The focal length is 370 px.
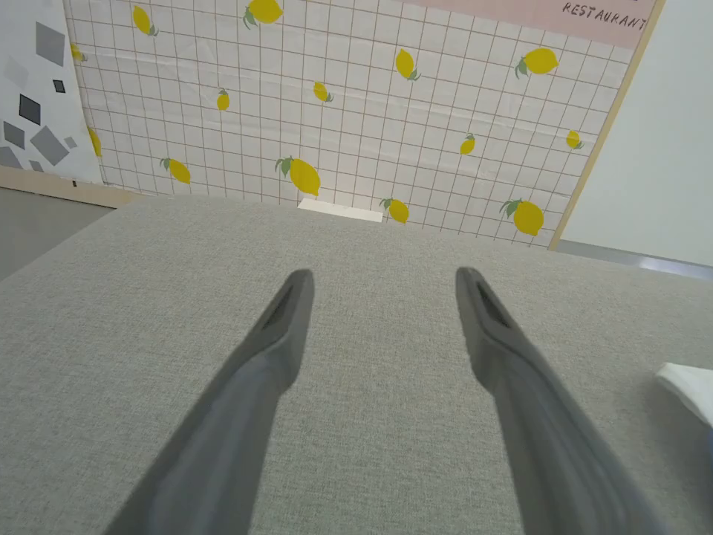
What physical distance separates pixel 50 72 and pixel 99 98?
4.83 inches

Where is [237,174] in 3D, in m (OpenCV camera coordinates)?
(-0.317, -0.250, 0.970)

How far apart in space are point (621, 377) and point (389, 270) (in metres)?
0.203

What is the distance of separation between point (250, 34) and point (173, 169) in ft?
1.361

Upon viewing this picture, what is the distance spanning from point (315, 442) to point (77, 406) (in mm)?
137

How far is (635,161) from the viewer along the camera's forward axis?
948 mm

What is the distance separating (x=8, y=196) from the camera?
3.554 feet

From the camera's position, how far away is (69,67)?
33.64 inches

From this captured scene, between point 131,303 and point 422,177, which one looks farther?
point 422,177

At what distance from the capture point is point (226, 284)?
1.018 feet

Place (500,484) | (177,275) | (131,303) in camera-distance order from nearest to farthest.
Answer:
(500,484) → (131,303) → (177,275)

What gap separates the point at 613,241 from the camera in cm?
108.8

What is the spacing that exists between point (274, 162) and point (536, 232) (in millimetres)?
708

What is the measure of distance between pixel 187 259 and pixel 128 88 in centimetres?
79.5

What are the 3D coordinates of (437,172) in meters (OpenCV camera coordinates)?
(0.201, -0.237, 0.889)

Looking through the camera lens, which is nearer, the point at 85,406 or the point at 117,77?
the point at 85,406

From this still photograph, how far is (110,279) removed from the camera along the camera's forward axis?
0.306 m

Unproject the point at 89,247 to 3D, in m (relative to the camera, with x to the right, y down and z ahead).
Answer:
(-0.253, -0.020, 0.347)

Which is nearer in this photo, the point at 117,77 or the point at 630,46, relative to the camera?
the point at 630,46

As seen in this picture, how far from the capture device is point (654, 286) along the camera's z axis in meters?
0.385

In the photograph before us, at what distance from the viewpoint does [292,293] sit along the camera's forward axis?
0.327 ft

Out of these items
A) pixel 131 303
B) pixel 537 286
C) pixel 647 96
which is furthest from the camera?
pixel 647 96

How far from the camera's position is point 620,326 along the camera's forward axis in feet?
1.020
